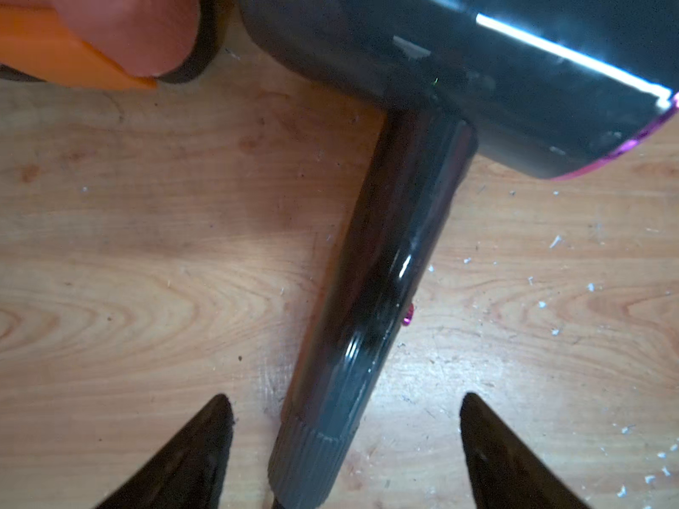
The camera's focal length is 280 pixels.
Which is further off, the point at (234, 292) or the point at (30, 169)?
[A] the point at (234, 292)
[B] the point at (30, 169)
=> A
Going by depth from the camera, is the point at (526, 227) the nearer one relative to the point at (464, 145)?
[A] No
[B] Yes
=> A
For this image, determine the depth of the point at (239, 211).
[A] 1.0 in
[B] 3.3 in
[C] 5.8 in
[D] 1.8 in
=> C
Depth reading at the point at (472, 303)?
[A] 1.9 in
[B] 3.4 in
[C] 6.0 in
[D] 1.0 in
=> C
